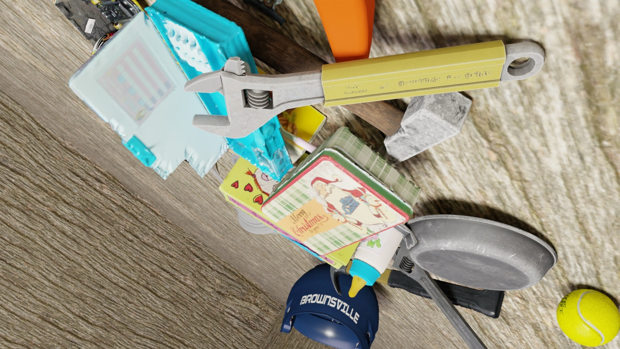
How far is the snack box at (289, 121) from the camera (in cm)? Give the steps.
Edge pixels: (176, 24), (308, 150)
Actual span across the line of sight ≈ 23.8 cm
Span in pixels = √((308 - 176)² + (150 - 24)²) = 182 px
Focal length ≈ 440 px
Distance = focal length · actual span / span in pixels = 440 · 23.8 / 182 = 57.5 cm
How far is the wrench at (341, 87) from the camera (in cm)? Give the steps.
Edge pixels: (193, 116), (541, 48)
Actual span across the line of sight ≈ 27.1 cm
Span in pixels = √((541 - 193)² + (116 - 48)²) = 355 px
Distance = focal length · actual span / span in pixels = 440 · 27.1 / 355 = 33.6 cm
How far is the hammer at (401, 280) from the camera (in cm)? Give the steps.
Edge pixels: (330, 275), (502, 302)
Actual span across the line of sight ≈ 31.3 cm
Span in pixels = √((502 - 330)² + (302 - 275)²) = 174 px
Distance = focal length · actual span / span in pixels = 440 · 31.3 / 174 = 79.1 cm
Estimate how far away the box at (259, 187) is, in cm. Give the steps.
Edge pixels: (228, 173), (350, 258)
Actual span across the line of sight ≈ 23.0 cm
Span in pixels = √((350 - 228)² + (258 - 173)²) = 149 px
Distance = focal length · actual span / span in pixels = 440 · 23.0 / 149 = 67.9 cm
